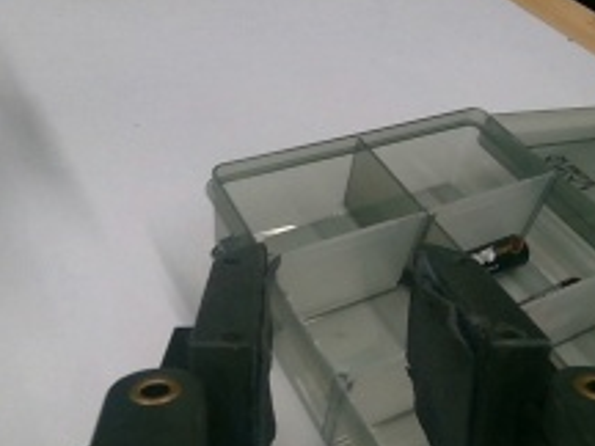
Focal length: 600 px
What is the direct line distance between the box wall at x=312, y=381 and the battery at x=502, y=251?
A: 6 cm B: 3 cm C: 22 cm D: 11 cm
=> D: 11 cm
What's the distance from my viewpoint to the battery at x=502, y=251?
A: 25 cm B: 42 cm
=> A: 25 cm
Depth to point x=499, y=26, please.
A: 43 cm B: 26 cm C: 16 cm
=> A: 43 cm
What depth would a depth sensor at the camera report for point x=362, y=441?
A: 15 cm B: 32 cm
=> A: 15 cm
